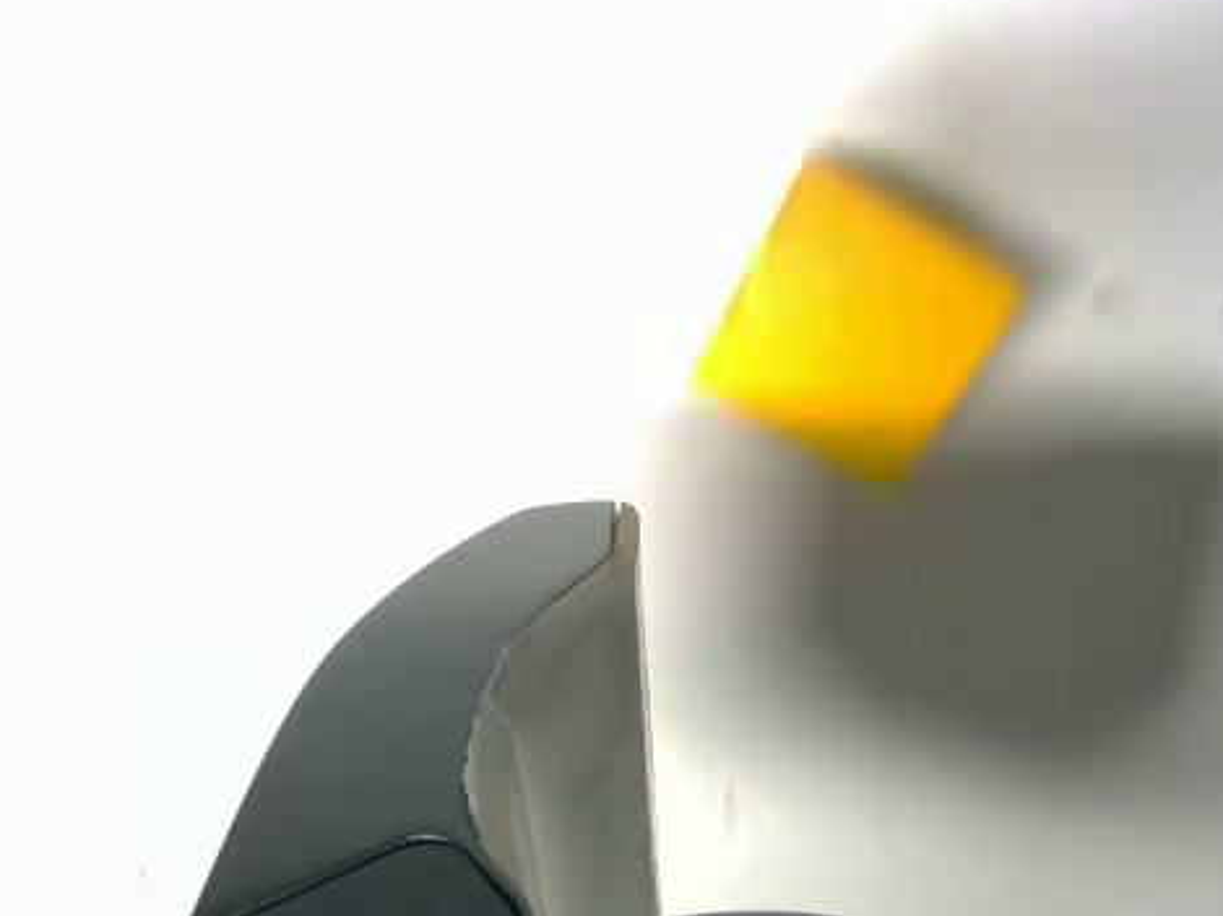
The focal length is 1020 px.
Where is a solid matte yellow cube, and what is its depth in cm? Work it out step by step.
Pixel: (862, 321)
Opposite edges: (801, 437), (920, 217)
Apparent span = sqrt((920 - 801)**2 + (437 - 217)**2) = 250 px
Physical span ~ 3.9 cm
Distance = focal length * physical span / apparent span = 1020 * 3.9 / 250 = 15.9 cm
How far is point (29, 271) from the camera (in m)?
0.227
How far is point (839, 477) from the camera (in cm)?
21.7
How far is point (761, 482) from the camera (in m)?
0.221
